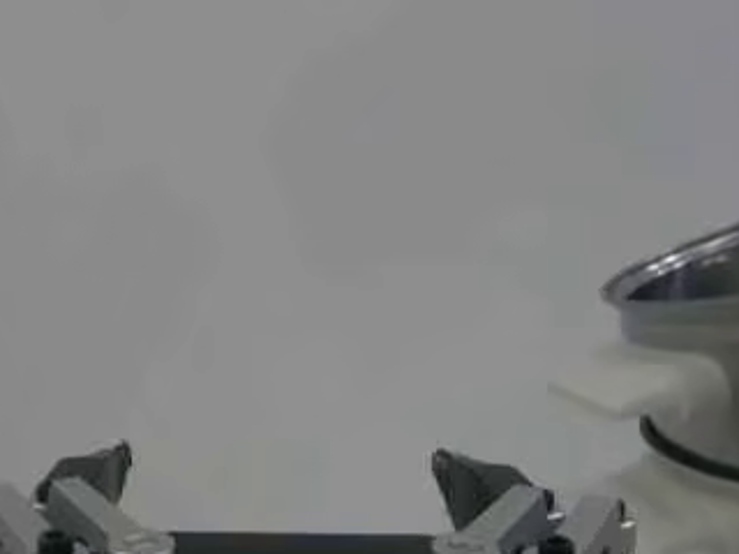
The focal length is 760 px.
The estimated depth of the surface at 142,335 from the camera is 65 centimetres.
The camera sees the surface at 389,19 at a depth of 67 centimetres.
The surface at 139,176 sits 64 centimetres from the camera.
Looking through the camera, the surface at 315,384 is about 68 centimetres away.
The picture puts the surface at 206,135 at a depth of 65 centimetres.
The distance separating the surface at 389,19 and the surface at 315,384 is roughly 33 centimetres.
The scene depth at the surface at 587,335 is 71 centimetres.
